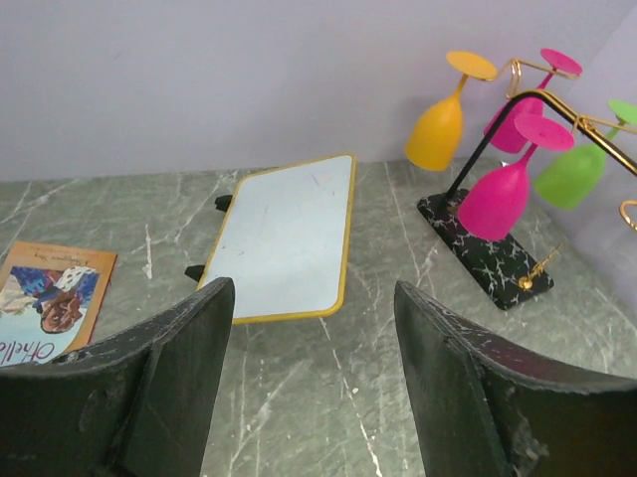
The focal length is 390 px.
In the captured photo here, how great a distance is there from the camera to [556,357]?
619mm

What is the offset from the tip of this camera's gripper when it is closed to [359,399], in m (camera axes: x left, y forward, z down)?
(-0.054, 0.356, 0.188)

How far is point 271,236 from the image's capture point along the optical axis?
21.66 inches

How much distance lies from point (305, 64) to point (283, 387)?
485 millimetres

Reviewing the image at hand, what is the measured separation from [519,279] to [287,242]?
0.433 metres

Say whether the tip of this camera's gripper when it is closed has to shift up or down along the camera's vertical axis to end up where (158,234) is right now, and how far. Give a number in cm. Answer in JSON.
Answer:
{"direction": "up", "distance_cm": 3.0}

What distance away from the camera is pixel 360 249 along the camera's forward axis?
675 millimetres

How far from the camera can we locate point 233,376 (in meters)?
0.490

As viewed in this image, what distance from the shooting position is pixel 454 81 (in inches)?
29.26

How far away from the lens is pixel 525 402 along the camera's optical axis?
5.8 centimetres

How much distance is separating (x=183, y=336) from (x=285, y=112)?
2.073 ft

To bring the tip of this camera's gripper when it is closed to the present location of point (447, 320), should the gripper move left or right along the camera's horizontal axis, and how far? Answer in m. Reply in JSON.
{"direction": "right", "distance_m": 0.034}

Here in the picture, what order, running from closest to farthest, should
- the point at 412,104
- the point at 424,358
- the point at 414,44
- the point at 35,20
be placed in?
the point at 424,358 → the point at 35,20 → the point at 414,44 → the point at 412,104

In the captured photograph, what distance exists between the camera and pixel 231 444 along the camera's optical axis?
440mm

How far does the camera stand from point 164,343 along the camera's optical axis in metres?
0.087

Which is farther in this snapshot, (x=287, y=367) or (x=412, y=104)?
(x=412, y=104)

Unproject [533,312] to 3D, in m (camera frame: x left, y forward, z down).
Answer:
(-0.375, 0.670, 0.124)

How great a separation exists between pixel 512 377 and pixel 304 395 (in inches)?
18.38

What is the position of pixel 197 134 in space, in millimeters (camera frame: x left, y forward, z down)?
(203, 656, -180)

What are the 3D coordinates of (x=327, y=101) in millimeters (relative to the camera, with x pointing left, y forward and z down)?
(-18, 688, -247)

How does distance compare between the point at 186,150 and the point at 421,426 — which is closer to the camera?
the point at 421,426

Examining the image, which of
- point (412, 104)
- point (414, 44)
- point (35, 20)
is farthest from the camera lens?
point (412, 104)

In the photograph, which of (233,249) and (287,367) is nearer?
(287,367)

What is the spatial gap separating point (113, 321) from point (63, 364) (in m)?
0.492

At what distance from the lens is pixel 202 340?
111 mm

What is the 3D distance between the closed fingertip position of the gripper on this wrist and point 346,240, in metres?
0.347

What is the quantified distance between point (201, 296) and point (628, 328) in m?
0.839
